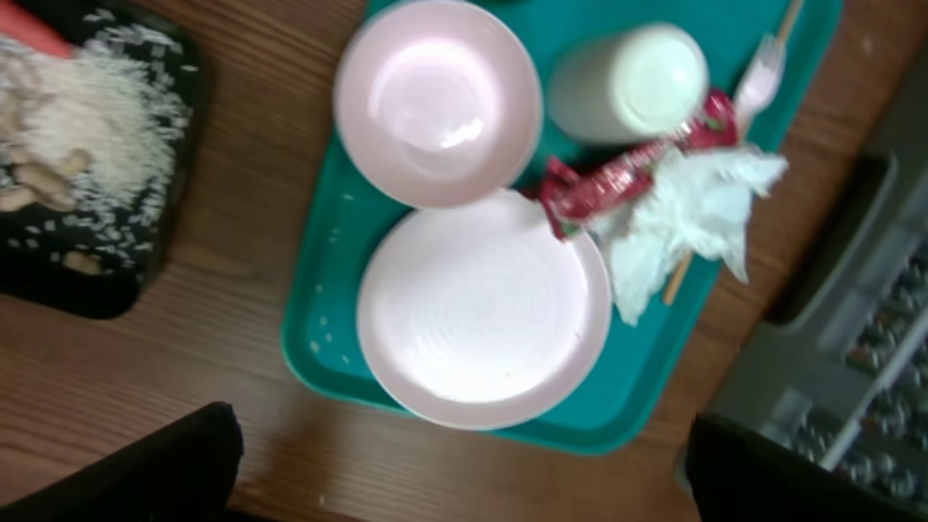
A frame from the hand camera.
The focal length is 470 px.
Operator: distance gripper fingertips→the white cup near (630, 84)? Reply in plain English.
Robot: Straight-line range from the fingertips to the white cup near (630, 84): 0.217 metres.
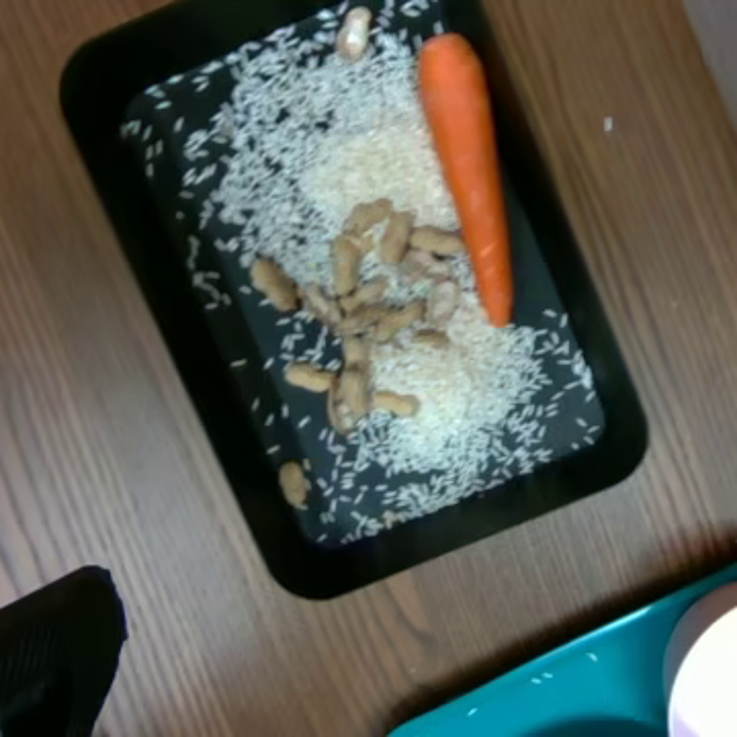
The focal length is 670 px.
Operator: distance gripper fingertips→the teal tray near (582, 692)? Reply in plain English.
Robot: Straight-line range from the fingertips to the teal tray near (582, 692): 0.298 metres.
